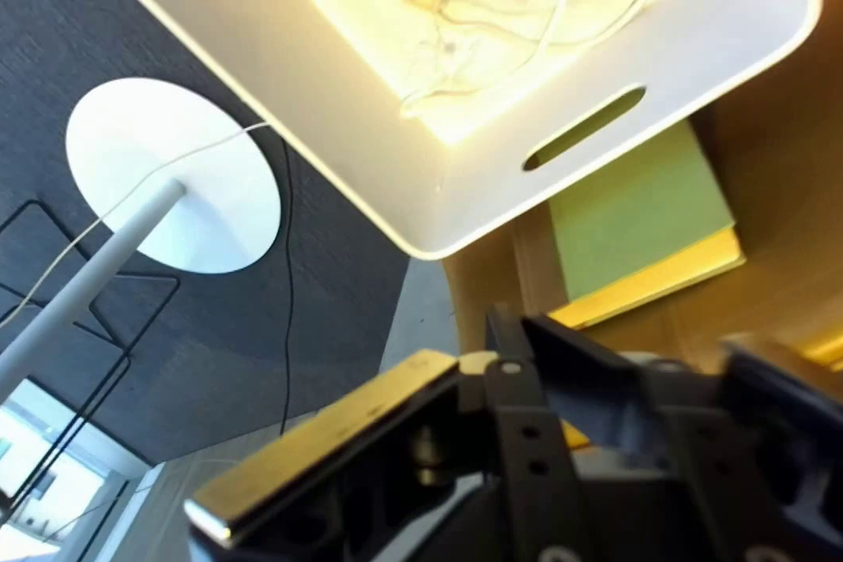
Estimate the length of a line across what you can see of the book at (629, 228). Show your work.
Actual size ≈ 14.5 cm
Edges: (520, 277), (720, 188)
Apparent size = √((720 − 520)² + (277 − 188)²) = 219 px
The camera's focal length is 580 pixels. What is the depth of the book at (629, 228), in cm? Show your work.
Depth = focal length × actual size / apparent size = 580 × 14.5 / 219 = 38.4 cm
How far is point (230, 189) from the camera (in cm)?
146.4
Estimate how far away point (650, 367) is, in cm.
13.1
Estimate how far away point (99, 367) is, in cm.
208.9
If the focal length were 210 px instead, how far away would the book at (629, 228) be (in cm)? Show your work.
Depth = focal length × actual size / apparent size = 210 × 14.5 / 219 = 13.9 cm
